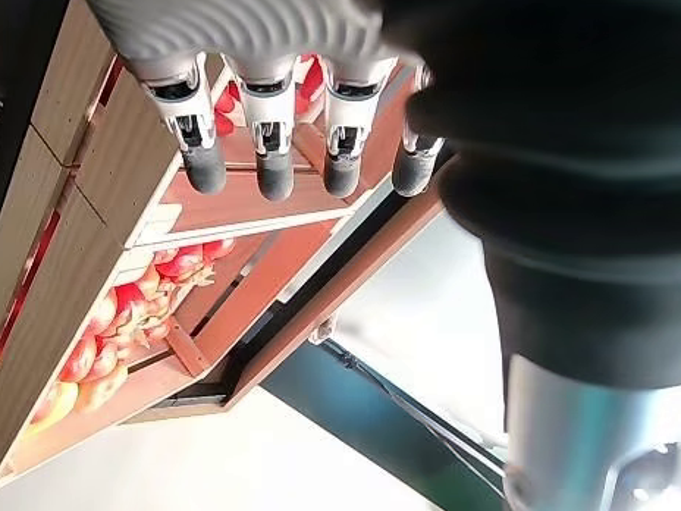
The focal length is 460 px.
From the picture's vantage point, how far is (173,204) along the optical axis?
34.6 centimetres

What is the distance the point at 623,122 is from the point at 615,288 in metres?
0.020

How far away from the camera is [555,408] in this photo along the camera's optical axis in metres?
0.070

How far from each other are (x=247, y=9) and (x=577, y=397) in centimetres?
8.1

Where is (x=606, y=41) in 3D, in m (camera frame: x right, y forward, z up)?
(0.024, 0.047, 0.019)

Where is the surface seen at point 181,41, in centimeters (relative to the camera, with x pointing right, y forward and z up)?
(-3.0, 9.0, 4.0)

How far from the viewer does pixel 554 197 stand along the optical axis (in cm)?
5.7

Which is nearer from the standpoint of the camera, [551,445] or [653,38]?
[653,38]

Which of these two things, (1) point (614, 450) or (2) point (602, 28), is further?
(1) point (614, 450)

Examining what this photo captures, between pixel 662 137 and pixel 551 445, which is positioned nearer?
pixel 662 137

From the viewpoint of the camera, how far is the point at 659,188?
51 millimetres

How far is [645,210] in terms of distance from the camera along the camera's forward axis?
5.3 centimetres

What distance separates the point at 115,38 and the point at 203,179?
79 millimetres

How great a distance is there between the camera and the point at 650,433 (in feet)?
0.219

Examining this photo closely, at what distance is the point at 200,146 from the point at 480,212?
110 mm

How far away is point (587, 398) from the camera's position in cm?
6.6

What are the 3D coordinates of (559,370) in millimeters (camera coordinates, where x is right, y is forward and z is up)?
(31, 66, -16)

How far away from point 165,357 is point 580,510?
2.807 feet

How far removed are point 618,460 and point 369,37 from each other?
77 mm

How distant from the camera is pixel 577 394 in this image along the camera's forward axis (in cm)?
6.6

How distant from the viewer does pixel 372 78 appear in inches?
5.33
